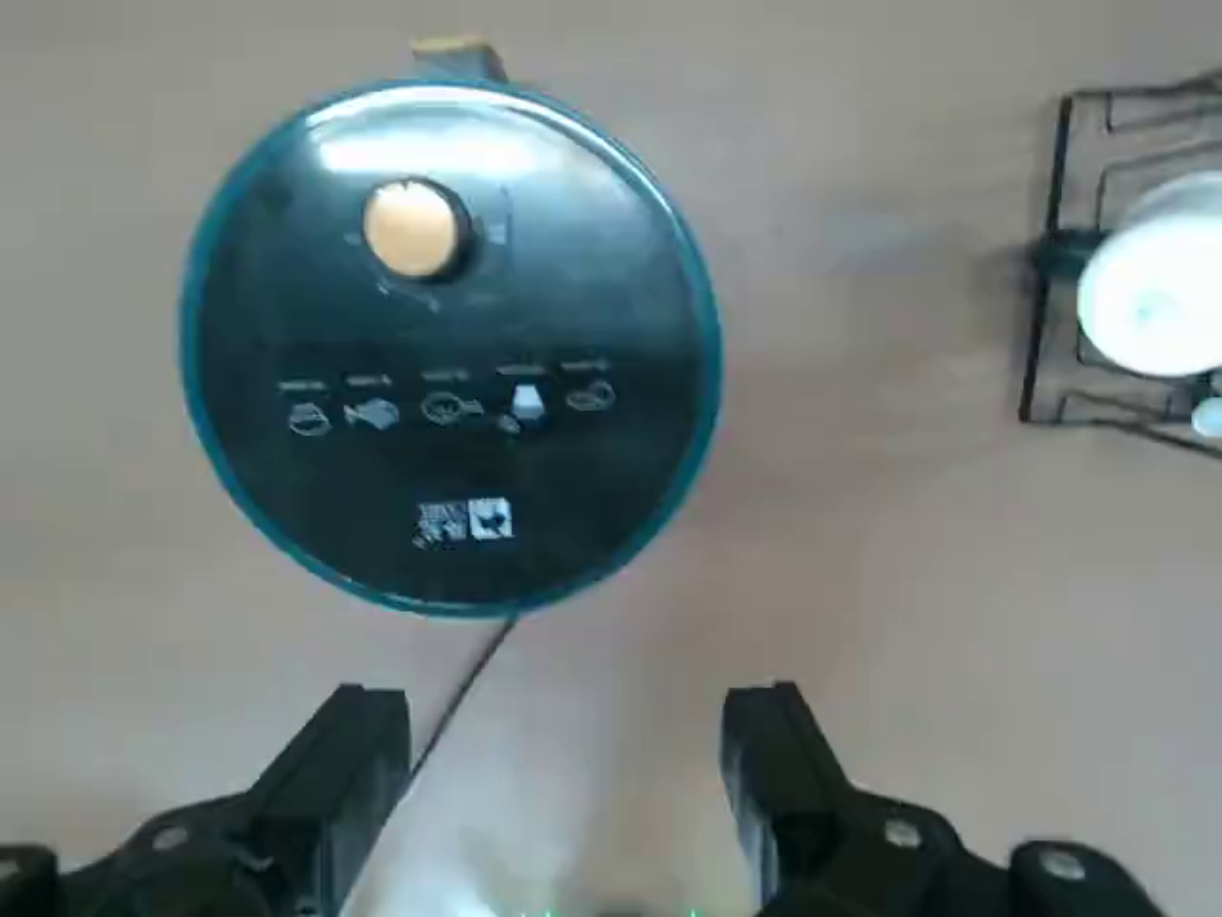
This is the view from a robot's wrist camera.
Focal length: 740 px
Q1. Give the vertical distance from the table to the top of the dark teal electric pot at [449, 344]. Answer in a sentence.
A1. Its top is 28.0 cm up.

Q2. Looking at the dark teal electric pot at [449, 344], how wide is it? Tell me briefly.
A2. 20.8 cm or so.

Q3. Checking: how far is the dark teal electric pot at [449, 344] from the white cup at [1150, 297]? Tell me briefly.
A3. ~37.3 cm

